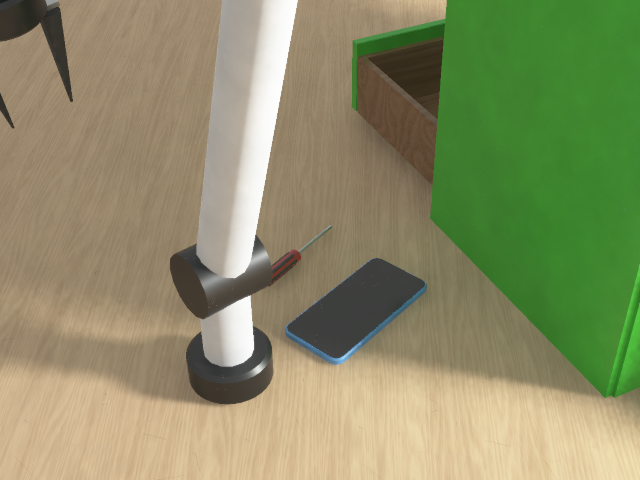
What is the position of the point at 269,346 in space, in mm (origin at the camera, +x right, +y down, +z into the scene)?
(-46, 97, 851)

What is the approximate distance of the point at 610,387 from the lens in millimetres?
835

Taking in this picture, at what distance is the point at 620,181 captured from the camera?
0.738m

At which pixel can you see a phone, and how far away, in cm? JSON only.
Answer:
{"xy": [355, 310], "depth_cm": 92.4}

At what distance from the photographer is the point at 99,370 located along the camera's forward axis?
2.872 feet

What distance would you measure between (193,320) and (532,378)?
33.0 cm

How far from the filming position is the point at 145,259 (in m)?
1.003

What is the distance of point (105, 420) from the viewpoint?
827 millimetres

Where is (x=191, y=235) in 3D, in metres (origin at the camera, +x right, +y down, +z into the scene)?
(-0.142, -0.005, 1.035)

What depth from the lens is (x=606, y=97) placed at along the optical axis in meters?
0.725

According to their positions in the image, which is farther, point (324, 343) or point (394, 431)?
point (324, 343)

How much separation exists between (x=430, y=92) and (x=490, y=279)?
1.174ft

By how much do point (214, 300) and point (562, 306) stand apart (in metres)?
0.325

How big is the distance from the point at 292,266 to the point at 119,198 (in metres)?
0.243

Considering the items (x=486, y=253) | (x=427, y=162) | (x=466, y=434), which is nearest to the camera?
(x=466, y=434)

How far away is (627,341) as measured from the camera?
2.625ft

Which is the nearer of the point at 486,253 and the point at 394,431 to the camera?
the point at 394,431

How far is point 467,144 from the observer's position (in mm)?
935
